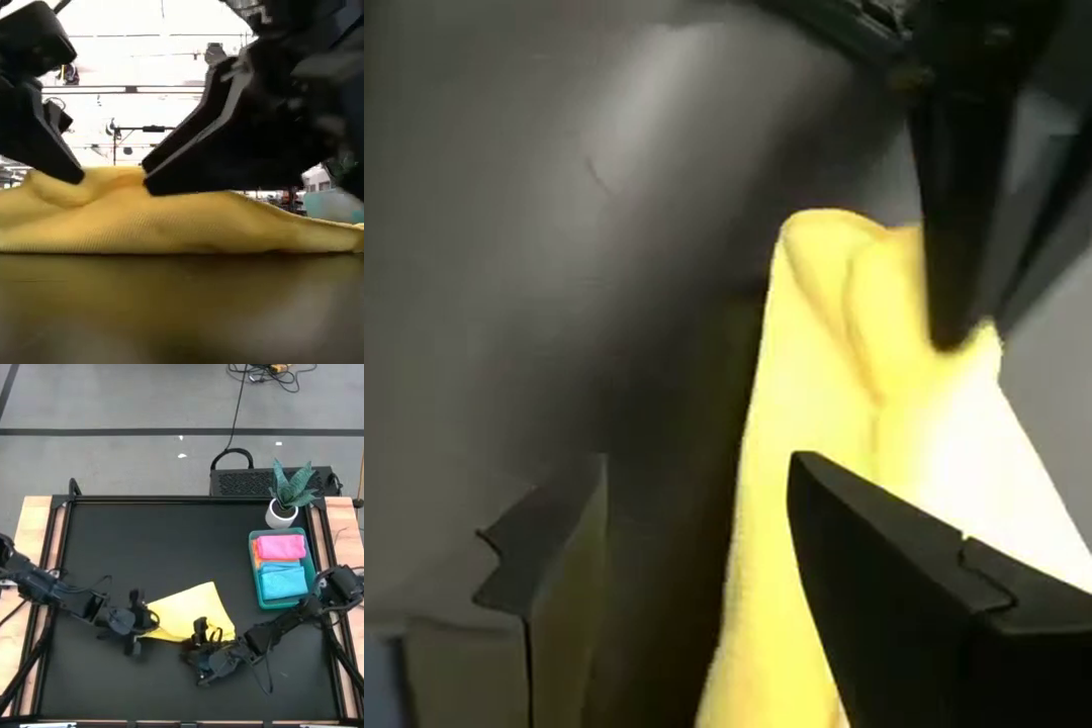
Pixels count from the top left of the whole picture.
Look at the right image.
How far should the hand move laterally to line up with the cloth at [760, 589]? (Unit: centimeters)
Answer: 1.8 cm right, more or less.
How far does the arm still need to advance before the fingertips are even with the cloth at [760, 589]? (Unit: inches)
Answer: About 1.0 in.
